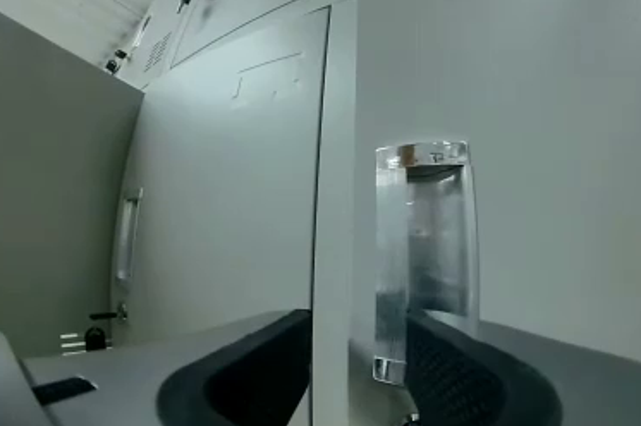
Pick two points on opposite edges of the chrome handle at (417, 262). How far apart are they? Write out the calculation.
Real size ≈ 4.3 cm
Endpoints: (377, 262), (476, 263)
Size in the image = sqrt((476 - 377)^2 + (263 - 262)^2) = 99 px
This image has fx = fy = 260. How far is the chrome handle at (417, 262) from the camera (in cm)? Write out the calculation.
Depth = focal length * real size / size in the image = 260 * 4.3 / 99 = 11.3 cm
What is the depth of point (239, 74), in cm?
21.0
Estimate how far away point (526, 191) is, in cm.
10.3
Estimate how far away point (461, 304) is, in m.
0.098
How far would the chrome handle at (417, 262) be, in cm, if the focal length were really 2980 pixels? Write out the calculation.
Depth = focal length * real size / size in the image = 2980 * 4.3 / 99 = 129.4 cm
